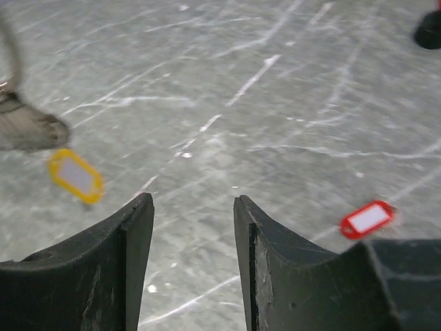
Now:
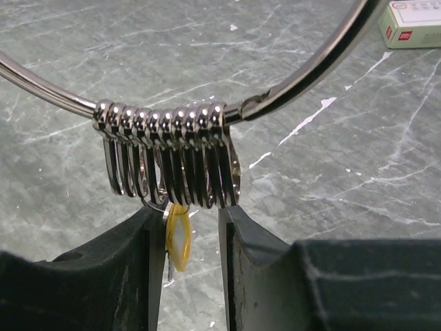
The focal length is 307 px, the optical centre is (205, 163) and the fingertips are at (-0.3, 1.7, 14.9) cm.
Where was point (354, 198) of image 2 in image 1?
[295, 142]
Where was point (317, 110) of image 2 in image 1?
[260, 69]
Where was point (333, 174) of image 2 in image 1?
[276, 124]
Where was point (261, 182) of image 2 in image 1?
[212, 141]
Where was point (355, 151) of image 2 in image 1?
[296, 100]
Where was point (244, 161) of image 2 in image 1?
[196, 126]
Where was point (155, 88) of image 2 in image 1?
[117, 75]
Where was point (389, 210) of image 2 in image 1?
[327, 148]
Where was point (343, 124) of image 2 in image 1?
[285, 78]
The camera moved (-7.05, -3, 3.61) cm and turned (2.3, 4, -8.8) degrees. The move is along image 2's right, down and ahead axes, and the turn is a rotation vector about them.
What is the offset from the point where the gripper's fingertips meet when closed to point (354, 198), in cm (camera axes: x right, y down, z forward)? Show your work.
Match in image 1: (295, 142)
Lens distortion: small
With the camera's turn undone = (295, 142) rotated by (-2.3, -4, 8.8) degrees = (273, 167)
Shift in x = 273 - 354 = -81 px
Pixels from centre = 273 - 205 = 68 px
Depth = (focal length * move right - pixels from centre * move ahead) / shift = (307 * (-7.05) - 68 * 3.61) / (-81) = (-2164.35 - 245.48) / (-81) = -2409.83 / (-81) = 29.8 cm
Right of the camera = (x - centre x) * depth / focal length = (354 - 205) * 29.8 / 307 = 14.5 cm
Down from the camera = (y - centre y) * depth / focal length = (198 - 163) * 29.8 / 307 = 3.4 cm
From the fingertips = (right, down, depth) - fingertips = (14.5, 3.4, 29.8) - (-0.3, 1.7, 14.9) = (14.8, 1.7, 14.9) cm
Between the fingers? no
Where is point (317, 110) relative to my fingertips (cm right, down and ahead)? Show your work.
Match in image 1: (260, 69)
Lens distortion: small
With the camera's turn undone = (260, 69) rotated by (-2.3, -4, 8.8) degrees = (250, 91)
Shift in x = 250 - 317 = -67 px
Pixels from centre = 250 - 205 = 45 px
Depth = (focal length * move right - pixels from centre * move ahead) / shift = (307 * (-7.05) - 45 * 3.61) / (-67) = (-2164.35 - 162.45) / (-67) = -2326.8 / (-67) = 34.7 cm
Right of the camera = (x - centre x) * depth / focal length = (317 - 205) * 34.7 / 307 = 12.7 cm
Down from the camera = (y - centre y) * depth / focal length = (110 - 163) * 34.7 / 307 = -6.0 cm
From the fingertips = (right, down, depth) - fingertips = (12.7, -6.0, 34.7) - (-0.3, 1.7, 14.9) = (13.0, -7.7, 19.8) cm
Between the fingers? no
